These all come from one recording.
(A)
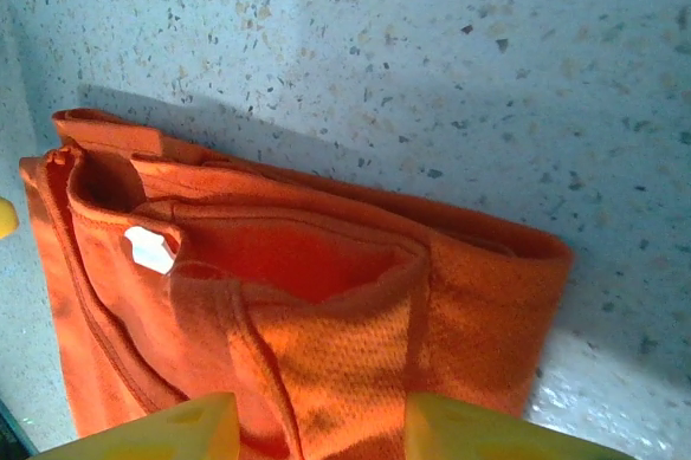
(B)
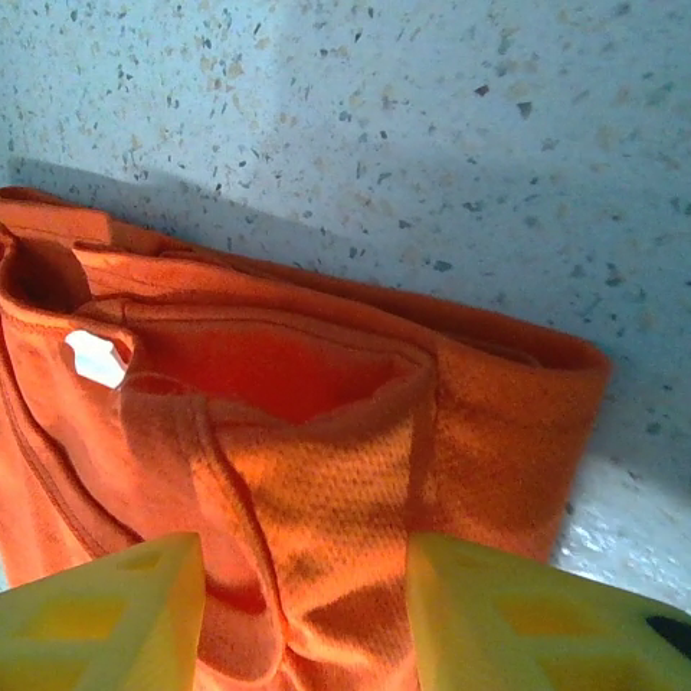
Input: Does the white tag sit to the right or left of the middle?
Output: Left.
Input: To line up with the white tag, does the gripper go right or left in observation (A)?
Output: Left.
